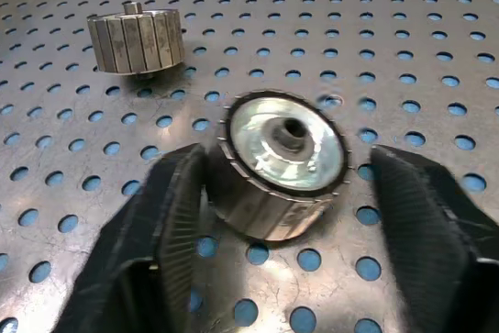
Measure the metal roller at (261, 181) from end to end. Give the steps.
Real size ≈ 4.1 cm
Edge pixels: (231, 225), (314, 107)
Apparent size = √((314 - 231)² + (225 - 107)²) = 144 px
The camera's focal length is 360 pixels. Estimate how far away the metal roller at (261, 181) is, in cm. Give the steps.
Depth = focal length × real size / apparent size = 360 × 4.1 / 144 = 10.2 cm
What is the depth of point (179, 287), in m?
0.07
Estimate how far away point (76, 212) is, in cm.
11.8
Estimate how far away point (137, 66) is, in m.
0.14
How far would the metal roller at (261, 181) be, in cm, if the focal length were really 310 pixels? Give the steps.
Depth = focal length × real size / apparent size = 310 × 4.1 / 144 = 8.8 cm
